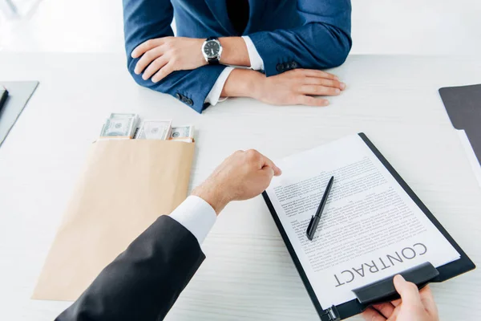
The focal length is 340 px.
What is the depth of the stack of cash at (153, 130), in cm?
86.7
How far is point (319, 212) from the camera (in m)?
0.66
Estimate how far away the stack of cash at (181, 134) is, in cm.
86.2
